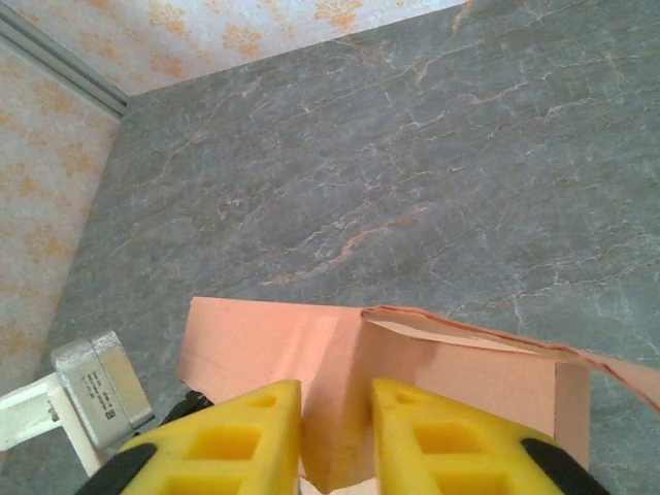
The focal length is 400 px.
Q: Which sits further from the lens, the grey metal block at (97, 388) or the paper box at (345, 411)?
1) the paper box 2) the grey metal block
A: 2)
